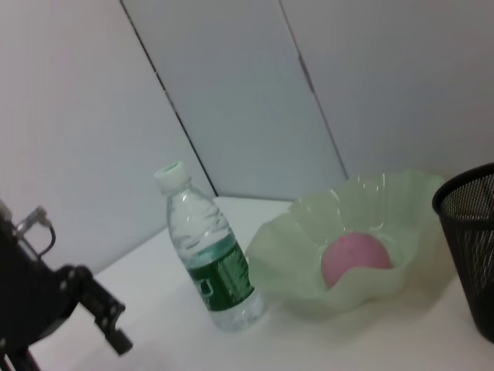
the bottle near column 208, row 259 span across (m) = 0.058
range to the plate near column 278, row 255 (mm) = 515
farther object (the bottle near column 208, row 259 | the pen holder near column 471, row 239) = bottle
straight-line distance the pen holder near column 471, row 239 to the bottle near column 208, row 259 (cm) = 24.1
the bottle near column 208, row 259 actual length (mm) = 179
